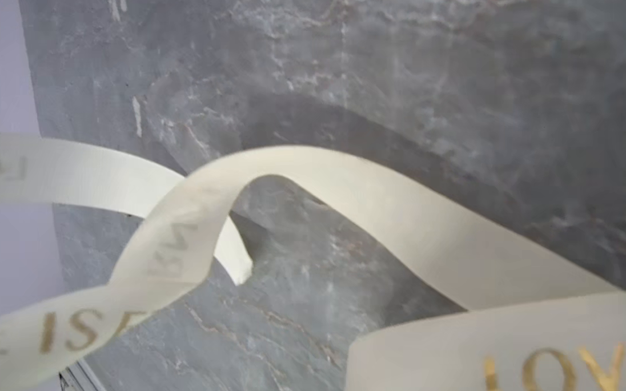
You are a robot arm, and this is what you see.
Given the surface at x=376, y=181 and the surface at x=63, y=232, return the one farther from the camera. surface at x=63, y=232
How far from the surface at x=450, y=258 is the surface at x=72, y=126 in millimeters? 271
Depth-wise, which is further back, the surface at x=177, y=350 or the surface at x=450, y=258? surface at x=177, y=350
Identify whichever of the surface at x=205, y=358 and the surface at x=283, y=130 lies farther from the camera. surface at x=205, y=358
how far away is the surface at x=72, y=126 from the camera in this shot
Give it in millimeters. 287
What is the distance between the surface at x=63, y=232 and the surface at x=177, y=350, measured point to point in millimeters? 177
